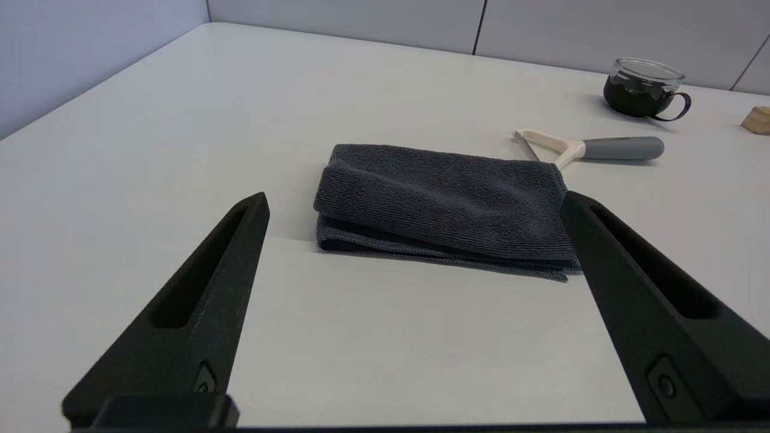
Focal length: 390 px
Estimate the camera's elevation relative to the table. It's 18.0 cm up.
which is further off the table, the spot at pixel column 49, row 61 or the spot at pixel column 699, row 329 It's the spot at pixel column 699, row 329.
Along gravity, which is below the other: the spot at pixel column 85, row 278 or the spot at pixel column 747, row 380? The spot at pixel column 85, row 278 is lower.
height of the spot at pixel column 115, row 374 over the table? Its height is 11.5 cm.
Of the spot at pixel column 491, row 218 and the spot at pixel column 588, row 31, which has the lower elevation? It's the spot at pixel column 491, row 218.
